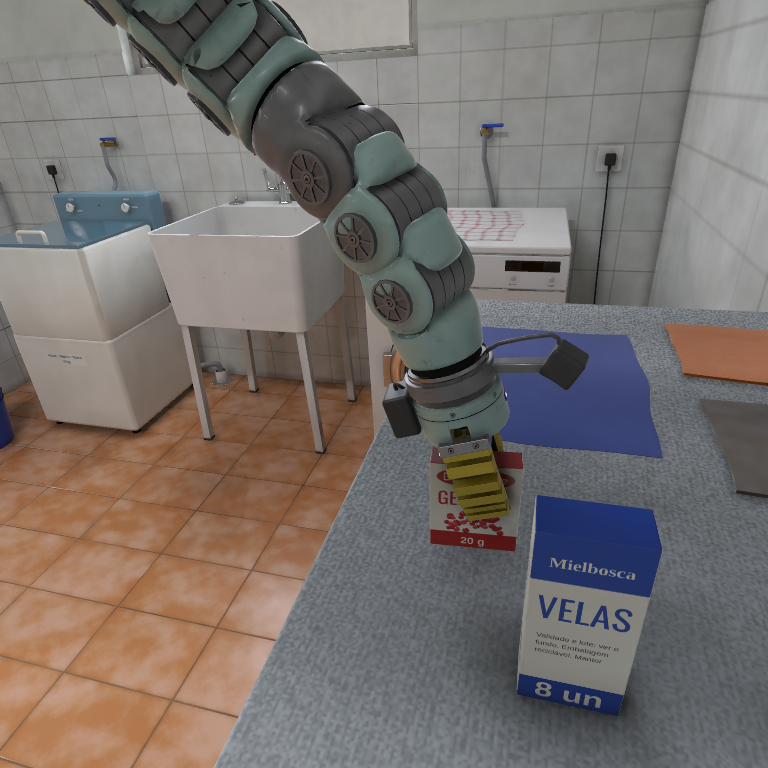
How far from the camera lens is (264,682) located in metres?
0.42

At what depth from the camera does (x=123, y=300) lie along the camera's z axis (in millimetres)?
2167

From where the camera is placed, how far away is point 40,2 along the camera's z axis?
2166 mm

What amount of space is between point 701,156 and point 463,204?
813 millimetres

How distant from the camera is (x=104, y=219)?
234.6 cm

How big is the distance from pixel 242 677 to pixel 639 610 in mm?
1269

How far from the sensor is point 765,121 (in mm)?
1133

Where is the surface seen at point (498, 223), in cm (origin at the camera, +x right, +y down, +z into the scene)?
(37.2, -52.2, 177.2)

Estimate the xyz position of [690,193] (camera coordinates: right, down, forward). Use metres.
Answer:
(0.929, -0.577, 1.651)

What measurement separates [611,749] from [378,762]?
0.16m

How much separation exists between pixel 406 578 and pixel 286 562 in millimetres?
1260

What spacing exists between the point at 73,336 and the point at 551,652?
2.25m

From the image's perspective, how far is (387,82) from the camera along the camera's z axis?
6.485 ft

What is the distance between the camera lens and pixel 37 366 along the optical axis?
2.28 meters

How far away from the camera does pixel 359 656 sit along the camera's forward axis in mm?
432

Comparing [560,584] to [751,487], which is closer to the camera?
[560,584]

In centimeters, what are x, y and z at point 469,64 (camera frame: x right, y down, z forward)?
(29.6, -110.4, 188.4)

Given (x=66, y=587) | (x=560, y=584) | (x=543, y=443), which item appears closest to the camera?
(x=560, y=584)

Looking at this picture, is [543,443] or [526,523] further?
[543,443]

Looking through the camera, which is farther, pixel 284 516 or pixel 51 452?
pixel 51 452

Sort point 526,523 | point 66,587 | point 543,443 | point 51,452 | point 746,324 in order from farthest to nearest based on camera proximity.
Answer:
point 51,452 → point 66,587 → point 746,324 → point 543,443 → point 526,523

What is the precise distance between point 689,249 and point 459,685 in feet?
5.24

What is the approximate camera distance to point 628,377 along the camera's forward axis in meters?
0.81
